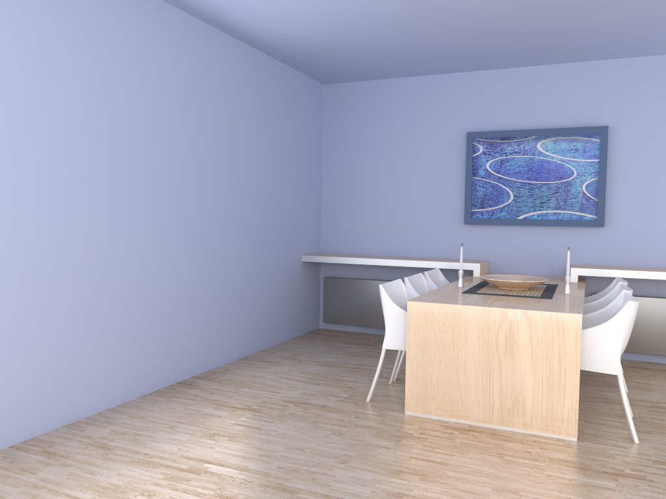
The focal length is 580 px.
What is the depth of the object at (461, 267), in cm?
442.4
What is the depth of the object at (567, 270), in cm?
411.5
